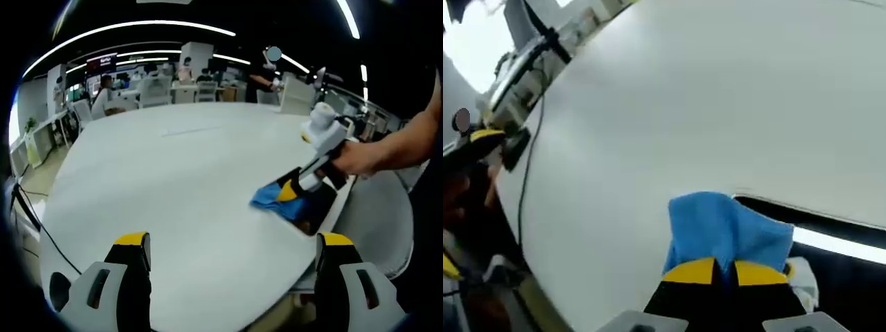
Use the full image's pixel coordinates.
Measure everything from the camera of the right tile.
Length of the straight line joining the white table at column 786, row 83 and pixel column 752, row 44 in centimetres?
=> Approx. 8.4cm.
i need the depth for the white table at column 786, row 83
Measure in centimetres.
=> Approx. 17.1cm.
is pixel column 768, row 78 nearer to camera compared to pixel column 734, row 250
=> No.
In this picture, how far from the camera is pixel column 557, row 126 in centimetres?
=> Approx. 34.7cm.
